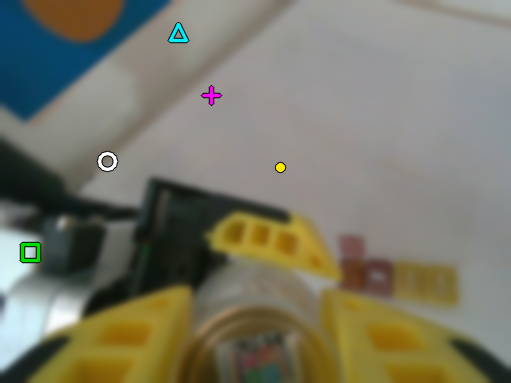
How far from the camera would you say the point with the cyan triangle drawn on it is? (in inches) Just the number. 25.3
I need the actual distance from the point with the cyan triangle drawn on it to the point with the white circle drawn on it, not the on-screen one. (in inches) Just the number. 12.0
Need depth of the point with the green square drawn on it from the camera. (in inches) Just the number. 3.8
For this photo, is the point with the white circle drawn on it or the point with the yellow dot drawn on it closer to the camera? point with the yellow dot drawn on it
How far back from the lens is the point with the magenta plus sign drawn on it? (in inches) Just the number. 24.6
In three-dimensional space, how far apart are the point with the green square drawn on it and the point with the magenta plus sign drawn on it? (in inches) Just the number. 22.4
